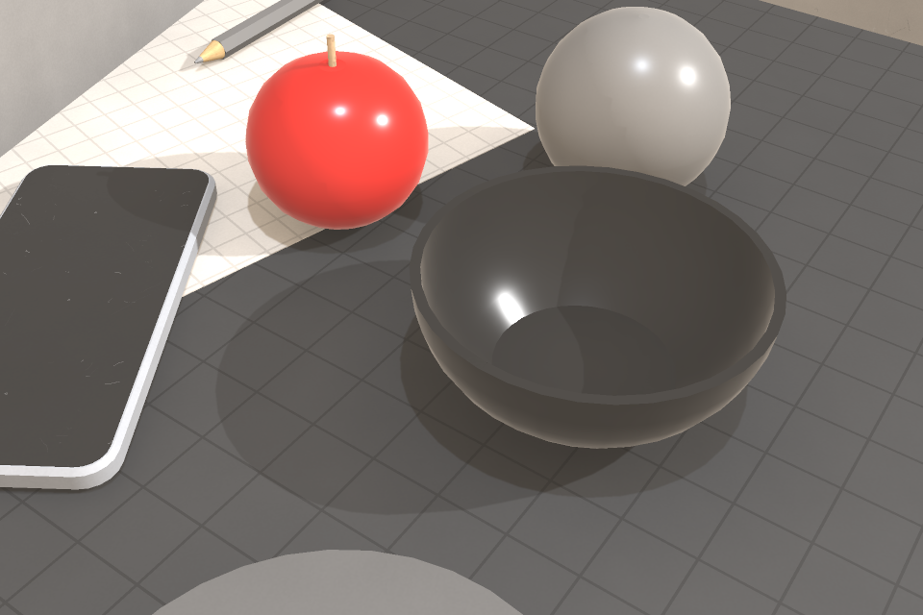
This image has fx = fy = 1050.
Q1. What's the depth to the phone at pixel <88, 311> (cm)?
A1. about 31.8 cm

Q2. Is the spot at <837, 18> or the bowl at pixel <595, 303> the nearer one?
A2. the bowl at pixel <595, 303>

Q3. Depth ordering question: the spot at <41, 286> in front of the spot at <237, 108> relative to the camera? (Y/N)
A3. Y

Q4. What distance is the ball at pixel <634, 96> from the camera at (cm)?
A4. about 33.2 cm

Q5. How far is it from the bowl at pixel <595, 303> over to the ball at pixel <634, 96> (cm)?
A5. about 6.6 cm

